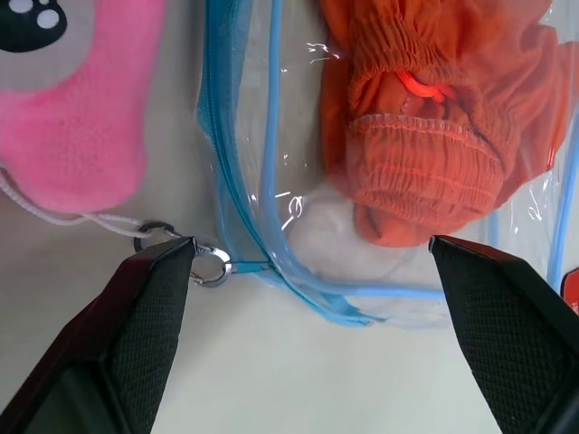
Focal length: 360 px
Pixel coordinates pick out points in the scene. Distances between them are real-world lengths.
A straight line from the spot at pixel (497, 188) to the spot at pixel (466, 306) would be 10 cm long.
Seen from the camera, the spot at pixel (466, 306) lies at a depth of 8 cm.
Relative to the camera, the spot at pixel (360, 203) sits at a depth of 15 cm.
The spot at pixel (487, 387) has a depth from the camera of 7 cm.
Checking the spot at pixel (515, 351) against the spot at pixel (353, 170), the one with less depth is the spot at pixel (515, 351).
Of the spot at pixel (156, 247) and the spot at pixel (497, 188), nearest the camera position is the spot at pixel (156, 247).
The estimated distance from the spot at pixel (353, 170) to the spot at pixel (360, 203) is 2 cm.
